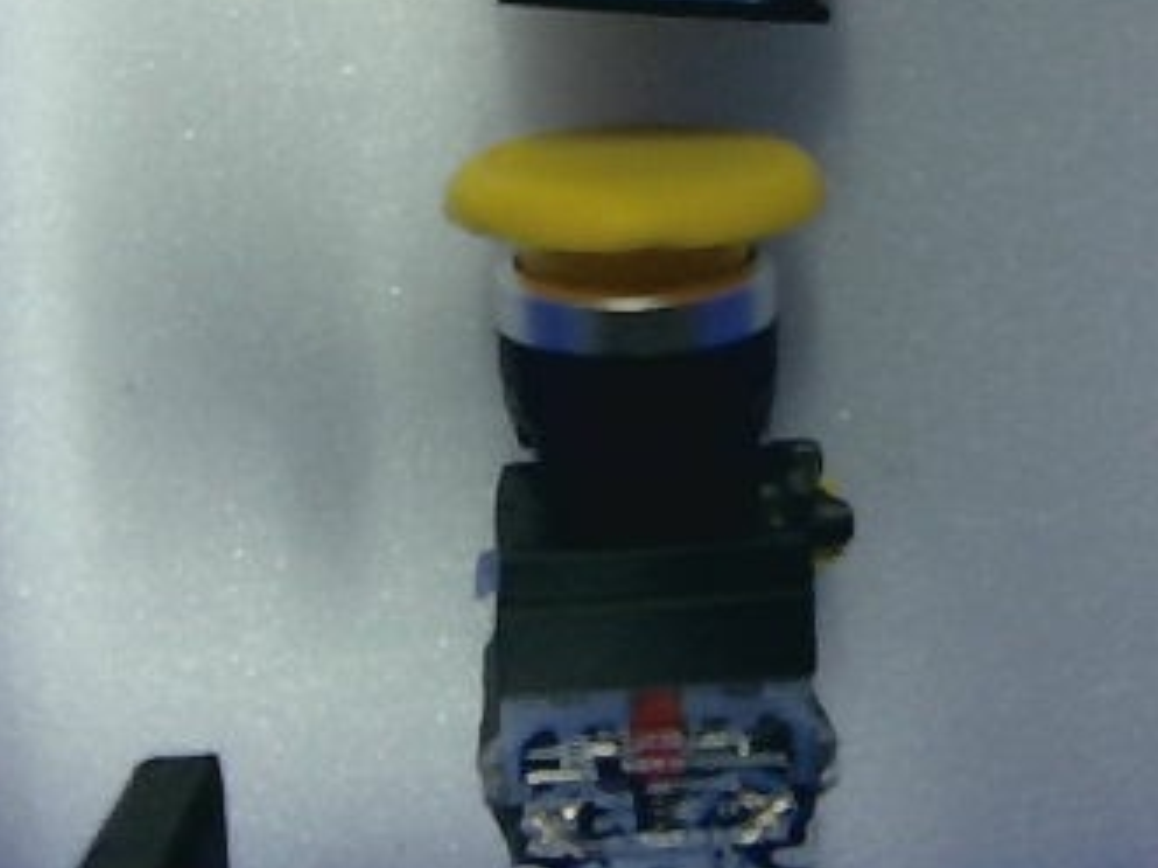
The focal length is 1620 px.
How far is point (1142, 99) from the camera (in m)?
0.202
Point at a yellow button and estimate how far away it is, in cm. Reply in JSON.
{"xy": [582, 190], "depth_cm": 16.7}
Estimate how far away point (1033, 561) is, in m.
0.213
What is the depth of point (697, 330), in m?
0.168
